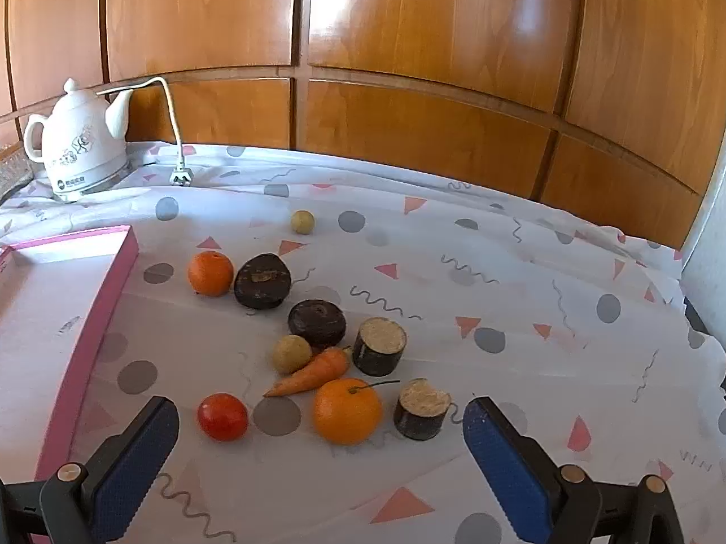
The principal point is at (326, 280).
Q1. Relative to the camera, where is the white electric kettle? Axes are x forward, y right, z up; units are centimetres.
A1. (40.5, -35.8, 22.5)

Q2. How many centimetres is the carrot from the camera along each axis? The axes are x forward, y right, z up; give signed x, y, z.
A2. (22.8, 0.8, -4.4)

